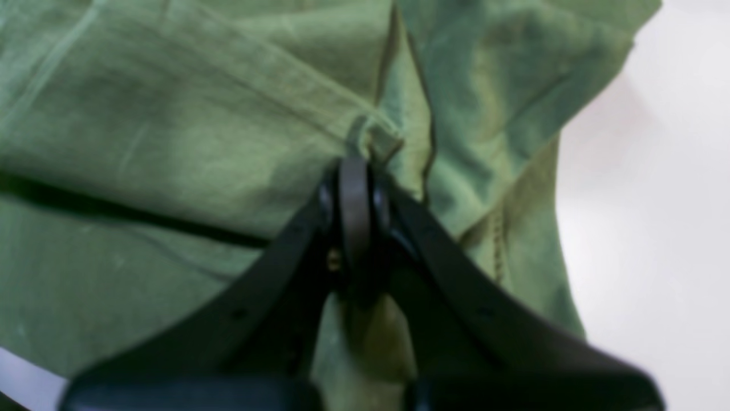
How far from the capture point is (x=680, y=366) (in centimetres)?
12.8

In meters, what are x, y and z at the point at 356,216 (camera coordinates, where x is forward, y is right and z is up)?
(0.092, -0.003, -0.003)

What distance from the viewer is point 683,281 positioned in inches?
5.00

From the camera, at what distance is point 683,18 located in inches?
5.11

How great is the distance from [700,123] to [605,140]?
41 millimetres

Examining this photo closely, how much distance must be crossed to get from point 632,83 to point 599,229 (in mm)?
63

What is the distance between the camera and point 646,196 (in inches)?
5.04

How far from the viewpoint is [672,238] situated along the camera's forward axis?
0.127 metres

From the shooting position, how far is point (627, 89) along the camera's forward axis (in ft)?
0.425

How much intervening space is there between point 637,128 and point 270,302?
0.157m

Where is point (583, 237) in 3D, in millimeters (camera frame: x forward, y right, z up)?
(127, 88, -13)

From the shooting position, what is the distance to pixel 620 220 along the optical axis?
0.127 m

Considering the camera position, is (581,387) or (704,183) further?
(704,183)

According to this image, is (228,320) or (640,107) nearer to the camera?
(228,320)

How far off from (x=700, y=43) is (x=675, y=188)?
0.063 m

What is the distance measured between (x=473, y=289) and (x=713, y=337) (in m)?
0.143

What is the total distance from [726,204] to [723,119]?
0.036 meters

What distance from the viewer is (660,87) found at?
0.129m

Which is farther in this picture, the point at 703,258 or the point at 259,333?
the point at 703,258

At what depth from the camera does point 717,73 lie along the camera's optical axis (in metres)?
0.129

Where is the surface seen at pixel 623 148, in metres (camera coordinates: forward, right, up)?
(0.129, 0.107, 0.024)
